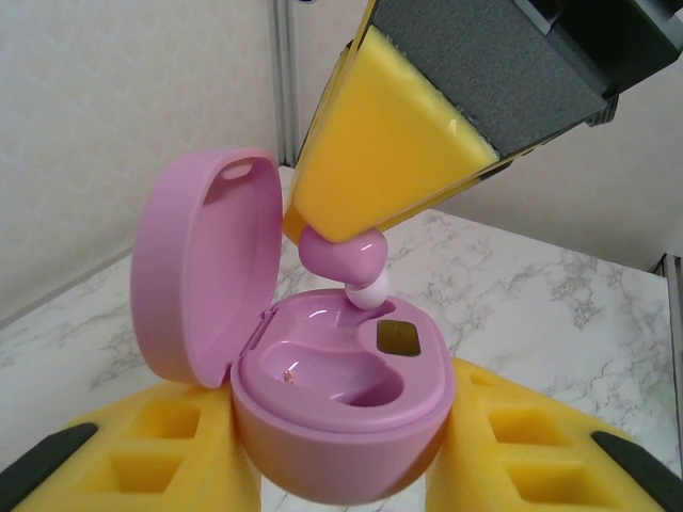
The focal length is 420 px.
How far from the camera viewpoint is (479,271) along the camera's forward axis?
2.015 ft

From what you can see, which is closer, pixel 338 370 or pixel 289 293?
pixel 338 370

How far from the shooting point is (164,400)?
0.230 feet

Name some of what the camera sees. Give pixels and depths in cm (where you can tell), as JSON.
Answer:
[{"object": "lid", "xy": [203, 267]}, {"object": "pink earbud", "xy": [344, 256], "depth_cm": 9.4}]

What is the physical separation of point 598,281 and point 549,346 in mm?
176

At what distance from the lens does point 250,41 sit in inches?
29.45

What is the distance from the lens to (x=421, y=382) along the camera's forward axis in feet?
0.233

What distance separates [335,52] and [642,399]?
714 mm

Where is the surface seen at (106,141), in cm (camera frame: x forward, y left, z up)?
(57.3, 32.1, 15.8)

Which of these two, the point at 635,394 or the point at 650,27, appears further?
the point at 635,394

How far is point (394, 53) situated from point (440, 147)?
19 millimetres

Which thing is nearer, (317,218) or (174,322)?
(174,322)

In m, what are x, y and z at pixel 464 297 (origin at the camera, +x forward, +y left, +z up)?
(0.567, -0.172, -0.056)

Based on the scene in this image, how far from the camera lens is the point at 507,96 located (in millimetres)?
80

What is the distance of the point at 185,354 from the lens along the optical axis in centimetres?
6.3

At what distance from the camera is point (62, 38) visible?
48.3 centimetres

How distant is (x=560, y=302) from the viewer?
22.17 inches

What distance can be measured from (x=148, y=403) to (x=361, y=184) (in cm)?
5.6
